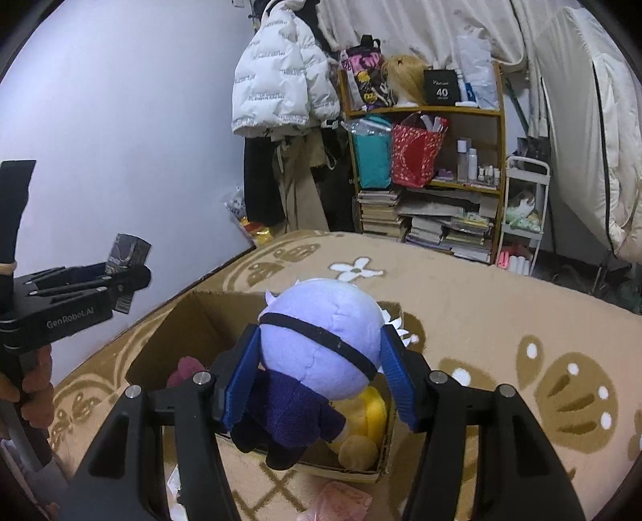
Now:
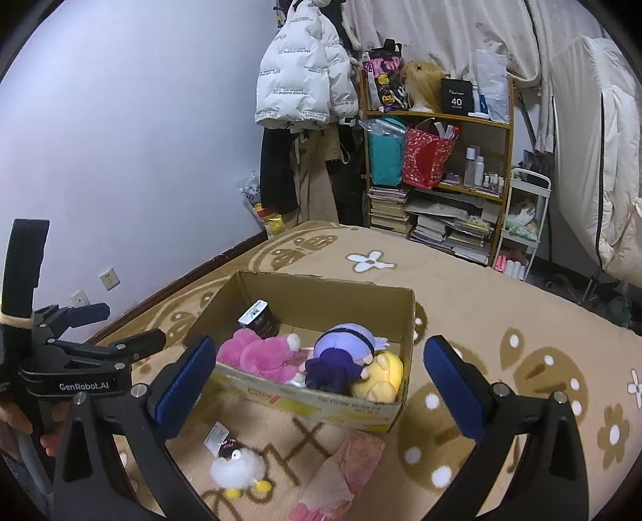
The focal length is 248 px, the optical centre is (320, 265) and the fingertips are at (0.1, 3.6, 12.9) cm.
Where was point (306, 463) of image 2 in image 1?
[277, 516]
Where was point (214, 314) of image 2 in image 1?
[163, 342]
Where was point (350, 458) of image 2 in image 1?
[327, 516]
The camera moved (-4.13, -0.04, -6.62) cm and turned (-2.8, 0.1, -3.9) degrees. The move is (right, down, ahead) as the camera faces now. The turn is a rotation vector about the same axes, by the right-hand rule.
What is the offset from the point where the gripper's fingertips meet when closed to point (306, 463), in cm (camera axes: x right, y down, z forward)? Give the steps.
Same point in image 1: (277, 516)
Lens distortion: too large to triangulate
Estimated depth ~ 21.5 cm
Right of the camera ~ -1.6 cm
Down from the camera ~ 22.4 cm
From the fingertips = (right, down, depth) - fingertips = (-1.6, 22.4, 21.5) - (0.1, 3.6, 12.9) = (-1.7, 18.8, 8.6) cm
Would closing now pinch that exact spot? no
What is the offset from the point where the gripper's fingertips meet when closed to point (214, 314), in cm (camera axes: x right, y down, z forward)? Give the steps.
Same point in image 1: (163, 342)
Lens distortion: too large to triangulate
Estimated depth ~ 29.8 cm
Right of the camera ~ -13.8 cm
Down from the camera ~ 6.3 cm
From the fingertips = (right, down, depth) - fingertips = (-13.8, 6.3, 29.8) - (0.1, 3.6, 12.9) = (-13.9, 2.7, 16.9) cm
Would closing now pinch that exact spot? no
